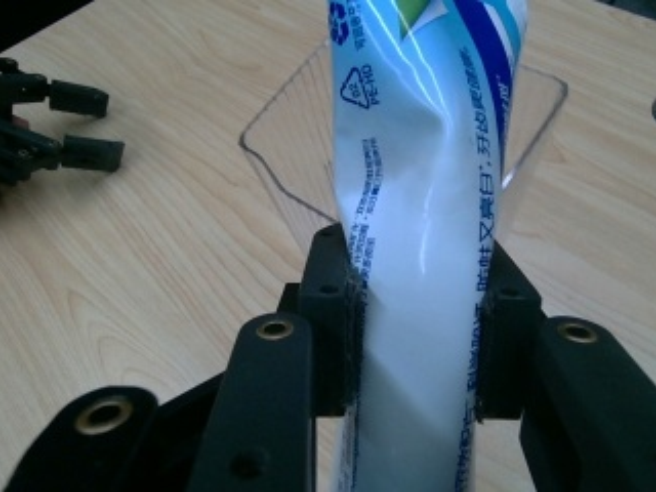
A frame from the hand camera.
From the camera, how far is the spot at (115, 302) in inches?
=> approximately 11.6 inches
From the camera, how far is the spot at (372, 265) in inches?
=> approximately 3.0 inches
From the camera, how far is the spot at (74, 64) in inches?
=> approximately 17.5 inches
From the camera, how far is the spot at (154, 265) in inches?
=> approximately 12.0 inches
